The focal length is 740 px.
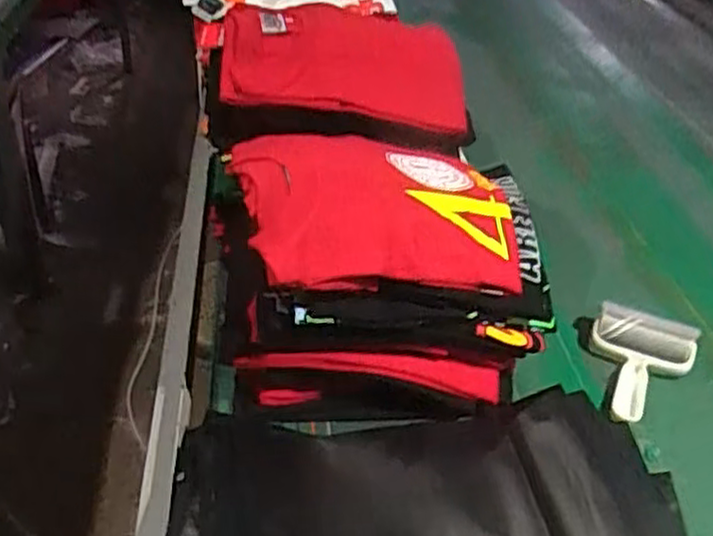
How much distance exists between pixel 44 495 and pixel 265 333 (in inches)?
48.09

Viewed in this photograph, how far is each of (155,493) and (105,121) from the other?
7.051 feet

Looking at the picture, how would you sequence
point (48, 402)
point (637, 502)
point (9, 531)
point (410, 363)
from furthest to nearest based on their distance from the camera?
point (48, 402) → point (9, 531) → point (410, 363) → point (637, 502)

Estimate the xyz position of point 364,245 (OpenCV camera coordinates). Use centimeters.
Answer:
(0.7, -2.0, 66.2)

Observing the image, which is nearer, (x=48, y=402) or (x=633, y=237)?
(x=633, y=237)

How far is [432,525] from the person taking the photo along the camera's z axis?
65.4 cm

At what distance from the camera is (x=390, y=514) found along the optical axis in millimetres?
655

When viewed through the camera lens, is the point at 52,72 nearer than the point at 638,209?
No

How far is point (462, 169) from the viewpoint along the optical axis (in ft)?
2.644

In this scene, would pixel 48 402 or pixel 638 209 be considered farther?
pixel 48 402

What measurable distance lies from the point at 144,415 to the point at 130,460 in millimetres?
132

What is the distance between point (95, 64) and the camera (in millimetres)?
2703

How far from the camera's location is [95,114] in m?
2.697

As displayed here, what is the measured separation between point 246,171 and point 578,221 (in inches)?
21.02

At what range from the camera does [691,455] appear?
76.2cm

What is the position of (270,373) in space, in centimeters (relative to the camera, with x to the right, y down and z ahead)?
(-8.6, 10.7, 74.5)

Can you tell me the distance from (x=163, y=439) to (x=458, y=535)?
0.299 meters

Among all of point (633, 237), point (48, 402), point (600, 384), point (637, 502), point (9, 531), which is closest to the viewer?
point (637, 502)

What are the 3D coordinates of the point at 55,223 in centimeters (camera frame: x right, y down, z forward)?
(-93.8, -13.7, 229.5)

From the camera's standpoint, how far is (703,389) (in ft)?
2.745

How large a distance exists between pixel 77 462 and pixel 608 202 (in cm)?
135.5

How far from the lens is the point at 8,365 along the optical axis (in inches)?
73.78

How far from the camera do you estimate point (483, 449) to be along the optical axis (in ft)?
2.346
